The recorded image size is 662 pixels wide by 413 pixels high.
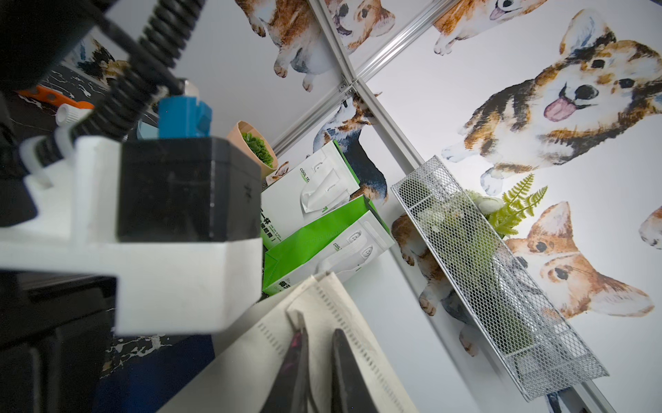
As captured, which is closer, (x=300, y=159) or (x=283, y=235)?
(x=283, y=235)

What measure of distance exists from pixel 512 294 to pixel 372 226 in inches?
9.51

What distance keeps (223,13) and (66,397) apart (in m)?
0.59

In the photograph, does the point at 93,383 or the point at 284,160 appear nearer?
the point at 93,383

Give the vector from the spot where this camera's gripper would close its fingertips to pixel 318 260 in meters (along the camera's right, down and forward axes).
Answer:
(-0.007, 0.038, 0.337)

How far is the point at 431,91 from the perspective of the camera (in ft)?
2.07

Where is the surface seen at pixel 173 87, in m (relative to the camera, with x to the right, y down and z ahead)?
(-0.043, -0.033, 0.067)

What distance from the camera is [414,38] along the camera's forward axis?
686mm

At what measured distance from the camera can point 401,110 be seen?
65.7 centimetres

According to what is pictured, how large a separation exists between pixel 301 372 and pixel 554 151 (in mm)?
674

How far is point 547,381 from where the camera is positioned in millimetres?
338

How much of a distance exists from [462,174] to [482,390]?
42.6cm

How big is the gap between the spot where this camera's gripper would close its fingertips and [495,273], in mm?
413

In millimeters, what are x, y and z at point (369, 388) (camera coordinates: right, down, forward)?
(17, 60, 83)

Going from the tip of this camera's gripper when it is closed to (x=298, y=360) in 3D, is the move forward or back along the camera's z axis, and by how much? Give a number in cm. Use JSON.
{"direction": "back", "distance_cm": 1.9}

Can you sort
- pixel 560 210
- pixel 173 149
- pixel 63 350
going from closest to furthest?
pixel 173 149 < pixel 63 350 < pixel 560 210

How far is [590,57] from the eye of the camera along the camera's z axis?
0.50 metres

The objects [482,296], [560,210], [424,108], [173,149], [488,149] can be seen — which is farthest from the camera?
[424,108]

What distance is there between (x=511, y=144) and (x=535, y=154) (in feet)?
0.16

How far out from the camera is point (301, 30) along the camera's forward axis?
0.56 metres

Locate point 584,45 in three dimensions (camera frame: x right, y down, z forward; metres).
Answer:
(0.577, -0.334, 0.506)

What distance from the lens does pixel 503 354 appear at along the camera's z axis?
1.187ft

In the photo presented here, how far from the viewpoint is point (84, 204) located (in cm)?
5.3

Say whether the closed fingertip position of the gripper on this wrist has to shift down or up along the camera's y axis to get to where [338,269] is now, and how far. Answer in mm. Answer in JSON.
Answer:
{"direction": "down", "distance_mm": 57}

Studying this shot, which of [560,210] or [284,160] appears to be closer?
[560,210]

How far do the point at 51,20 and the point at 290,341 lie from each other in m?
0.12

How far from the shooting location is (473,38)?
2.015 ft
